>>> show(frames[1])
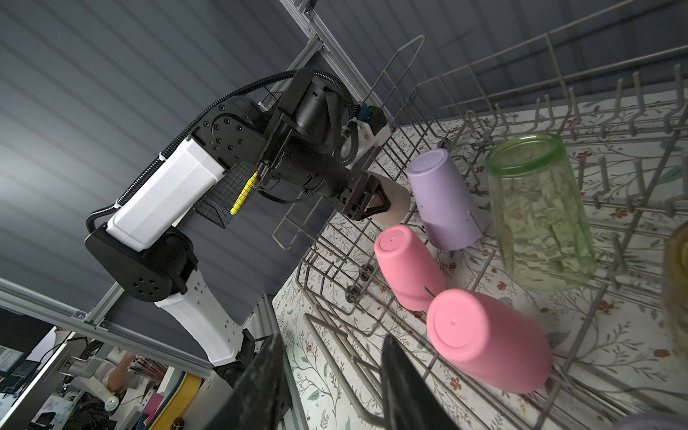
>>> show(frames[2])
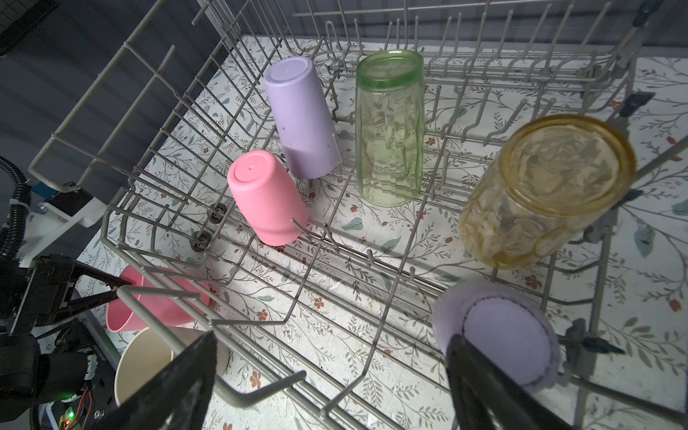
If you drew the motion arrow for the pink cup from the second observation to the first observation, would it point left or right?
right

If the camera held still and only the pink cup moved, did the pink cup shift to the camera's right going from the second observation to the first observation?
yes

